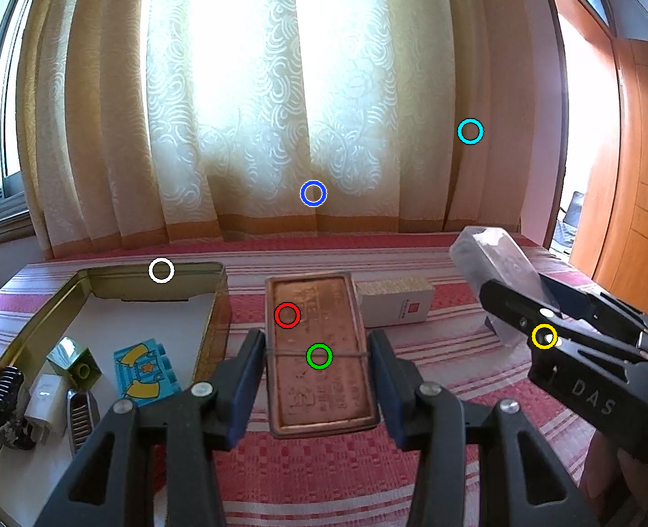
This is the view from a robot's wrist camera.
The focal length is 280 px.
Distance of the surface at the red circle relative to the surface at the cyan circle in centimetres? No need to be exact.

Approximately 49 cm

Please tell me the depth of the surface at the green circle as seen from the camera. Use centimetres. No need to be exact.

Approximately 11 cm

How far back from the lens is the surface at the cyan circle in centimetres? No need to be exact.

Approximately 41 cm

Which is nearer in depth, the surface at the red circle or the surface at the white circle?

The surface at the red circle

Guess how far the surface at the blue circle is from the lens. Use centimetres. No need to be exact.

Approximately 45 cm

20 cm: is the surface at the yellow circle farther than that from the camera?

No

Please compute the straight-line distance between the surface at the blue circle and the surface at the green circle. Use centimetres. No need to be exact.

Approximately 37 cm

